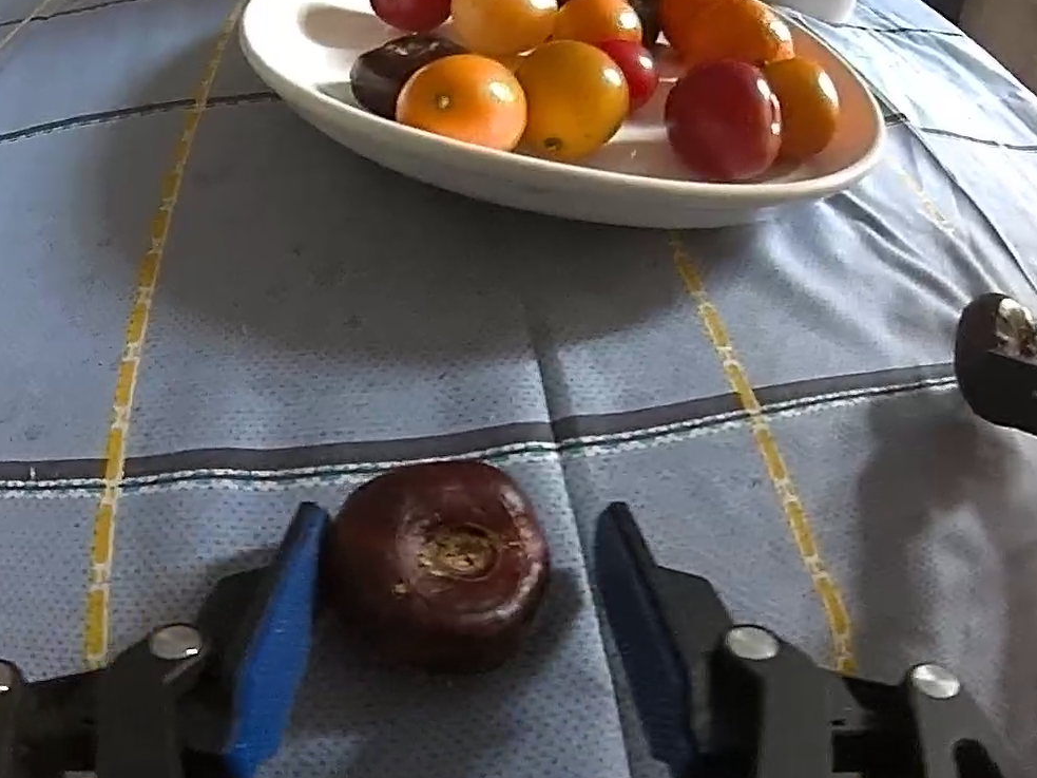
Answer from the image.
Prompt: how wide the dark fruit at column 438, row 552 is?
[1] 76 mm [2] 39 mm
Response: [2] 39 mm

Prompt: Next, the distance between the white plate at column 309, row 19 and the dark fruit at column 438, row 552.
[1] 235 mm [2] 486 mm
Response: [1] 235 mm

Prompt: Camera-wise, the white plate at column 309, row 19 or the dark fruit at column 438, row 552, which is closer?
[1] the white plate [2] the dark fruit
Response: [2] the dark fruit

